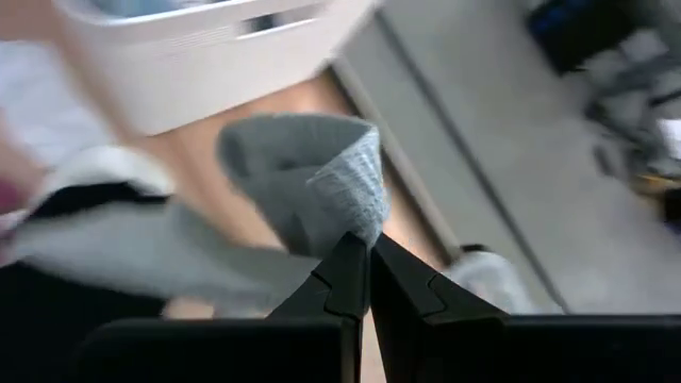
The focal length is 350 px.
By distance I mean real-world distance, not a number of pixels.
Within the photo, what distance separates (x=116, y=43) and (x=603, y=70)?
345.9 centimetres

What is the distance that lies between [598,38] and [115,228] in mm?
2894

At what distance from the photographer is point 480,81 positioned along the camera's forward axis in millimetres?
2156

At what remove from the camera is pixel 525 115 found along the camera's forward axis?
223.7cm

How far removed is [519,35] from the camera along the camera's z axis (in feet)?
8.01

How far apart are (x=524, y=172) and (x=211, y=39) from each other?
2.17 meters

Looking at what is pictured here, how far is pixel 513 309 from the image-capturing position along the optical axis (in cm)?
37.9

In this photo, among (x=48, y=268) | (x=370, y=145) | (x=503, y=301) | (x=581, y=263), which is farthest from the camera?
(x=581, y=263)

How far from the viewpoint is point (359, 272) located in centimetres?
7.6

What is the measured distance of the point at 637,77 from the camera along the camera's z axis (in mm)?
2554

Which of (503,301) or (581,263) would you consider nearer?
(503,301)

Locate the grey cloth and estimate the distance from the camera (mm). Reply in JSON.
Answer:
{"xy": [343, 202], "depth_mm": 101}

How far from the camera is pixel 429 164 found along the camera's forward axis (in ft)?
5.92

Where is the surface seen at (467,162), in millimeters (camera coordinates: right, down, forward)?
(705, -165, 1923)

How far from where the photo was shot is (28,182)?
0.34 m

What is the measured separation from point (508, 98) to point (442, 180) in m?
0.87

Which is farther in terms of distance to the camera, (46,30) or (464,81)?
(464,81)

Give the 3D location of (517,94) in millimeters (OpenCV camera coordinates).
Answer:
(1163, -642, 2266)
